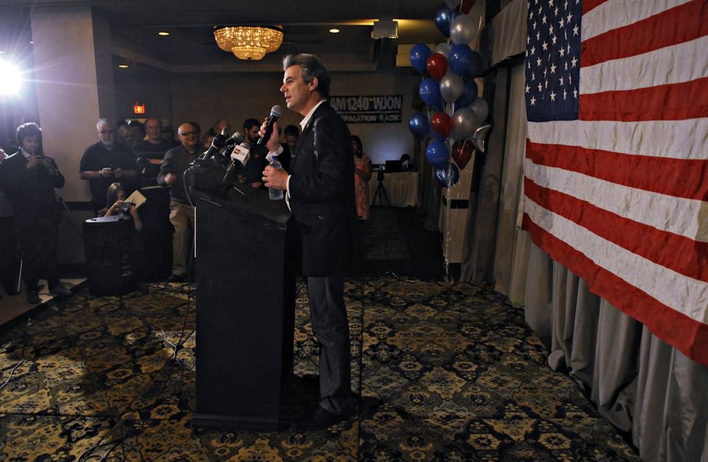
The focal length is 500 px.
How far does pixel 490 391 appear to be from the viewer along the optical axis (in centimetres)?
270

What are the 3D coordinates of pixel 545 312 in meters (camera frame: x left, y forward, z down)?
(-1.31, 3.42, 0.56)

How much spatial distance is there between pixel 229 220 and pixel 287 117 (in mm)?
10217

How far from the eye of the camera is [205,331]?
2176 mm

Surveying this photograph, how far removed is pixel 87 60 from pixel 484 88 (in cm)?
426

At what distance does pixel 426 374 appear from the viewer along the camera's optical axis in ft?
9.57

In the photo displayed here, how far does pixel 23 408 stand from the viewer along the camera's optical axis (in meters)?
2.55

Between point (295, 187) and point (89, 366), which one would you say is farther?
point (89, 366)

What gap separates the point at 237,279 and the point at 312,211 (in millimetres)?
434

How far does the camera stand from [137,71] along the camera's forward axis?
11.4 m

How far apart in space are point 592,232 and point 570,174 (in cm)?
46

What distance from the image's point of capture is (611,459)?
6.83 feet

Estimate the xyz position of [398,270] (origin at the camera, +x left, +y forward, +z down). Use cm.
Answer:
(-47, 533, 43)

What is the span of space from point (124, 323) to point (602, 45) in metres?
3.58

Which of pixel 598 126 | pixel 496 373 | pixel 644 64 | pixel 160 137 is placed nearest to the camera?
pixel 644 64

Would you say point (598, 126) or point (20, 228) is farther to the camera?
point (20, 228)

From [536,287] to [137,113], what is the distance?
462 inches

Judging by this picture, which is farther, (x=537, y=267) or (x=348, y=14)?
(x=348, y=14)

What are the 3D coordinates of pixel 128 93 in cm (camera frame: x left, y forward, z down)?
(571, 1267, -349)

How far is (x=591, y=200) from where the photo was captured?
2.54 meters

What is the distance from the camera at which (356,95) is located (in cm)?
1178

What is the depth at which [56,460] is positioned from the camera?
210 cm

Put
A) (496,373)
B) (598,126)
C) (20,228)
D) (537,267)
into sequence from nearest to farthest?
(598,126)
(496,373)
(537,267)
(20,228)
